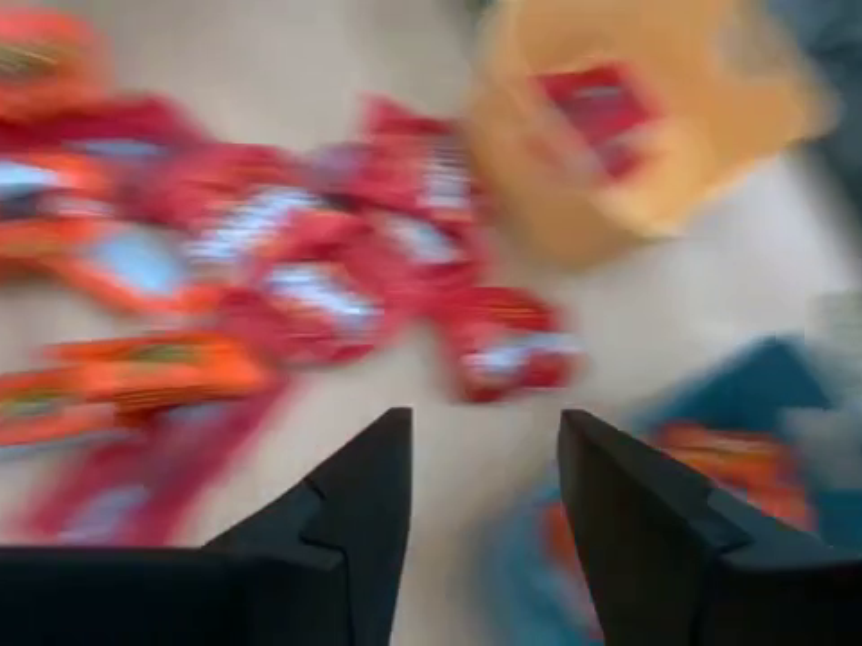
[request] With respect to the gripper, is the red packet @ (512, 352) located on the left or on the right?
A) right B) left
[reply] A
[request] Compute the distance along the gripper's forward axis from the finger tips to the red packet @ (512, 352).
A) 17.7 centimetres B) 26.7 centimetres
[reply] A
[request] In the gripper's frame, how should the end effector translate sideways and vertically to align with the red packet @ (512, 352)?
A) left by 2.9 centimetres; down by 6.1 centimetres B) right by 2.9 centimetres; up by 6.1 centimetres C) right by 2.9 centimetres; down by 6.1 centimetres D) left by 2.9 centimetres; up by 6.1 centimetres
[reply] C
